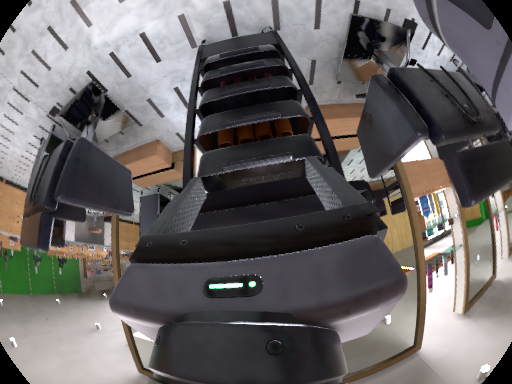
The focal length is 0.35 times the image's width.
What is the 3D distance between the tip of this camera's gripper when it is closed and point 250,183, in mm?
440

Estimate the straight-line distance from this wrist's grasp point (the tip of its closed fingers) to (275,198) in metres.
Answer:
0.173

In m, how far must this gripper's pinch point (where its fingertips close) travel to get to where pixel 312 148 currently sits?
0.222

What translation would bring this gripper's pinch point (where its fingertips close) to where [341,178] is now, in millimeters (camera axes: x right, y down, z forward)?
(64, 6, -66)

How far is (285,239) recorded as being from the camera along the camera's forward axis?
64mm

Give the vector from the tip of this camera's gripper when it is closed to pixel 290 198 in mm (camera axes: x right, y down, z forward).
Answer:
(70, 29, 161)

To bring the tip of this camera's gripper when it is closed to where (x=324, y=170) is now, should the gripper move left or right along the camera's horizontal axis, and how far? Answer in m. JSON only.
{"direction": "right", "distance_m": 0.058}

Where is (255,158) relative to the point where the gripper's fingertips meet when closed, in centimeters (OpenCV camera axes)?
(0.2, -4.9, 15.6)

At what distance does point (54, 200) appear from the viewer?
0.394 m

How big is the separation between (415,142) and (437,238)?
26.942 ft

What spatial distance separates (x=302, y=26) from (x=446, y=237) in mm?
8137

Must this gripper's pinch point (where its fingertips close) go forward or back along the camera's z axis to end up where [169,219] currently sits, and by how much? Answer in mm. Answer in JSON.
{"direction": "back", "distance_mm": 70}

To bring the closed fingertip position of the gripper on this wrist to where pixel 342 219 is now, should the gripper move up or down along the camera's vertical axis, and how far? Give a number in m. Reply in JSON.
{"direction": "down", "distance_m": 0.027}

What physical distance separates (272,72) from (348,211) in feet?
2.089

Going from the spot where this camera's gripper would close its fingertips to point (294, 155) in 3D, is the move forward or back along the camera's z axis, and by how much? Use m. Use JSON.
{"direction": "forward", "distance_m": 0.168}

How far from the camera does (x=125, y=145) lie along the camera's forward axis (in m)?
1.260

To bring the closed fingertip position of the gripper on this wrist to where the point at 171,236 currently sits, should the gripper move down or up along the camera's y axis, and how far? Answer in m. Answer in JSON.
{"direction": "down", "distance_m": 0.037}

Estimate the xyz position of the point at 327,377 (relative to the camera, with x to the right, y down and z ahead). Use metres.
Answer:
(0.015, 0.040, 0.021)

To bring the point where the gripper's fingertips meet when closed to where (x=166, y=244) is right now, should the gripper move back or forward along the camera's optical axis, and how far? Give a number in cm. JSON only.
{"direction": "back", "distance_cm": 11.2}

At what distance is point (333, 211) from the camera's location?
7.2 centimetres
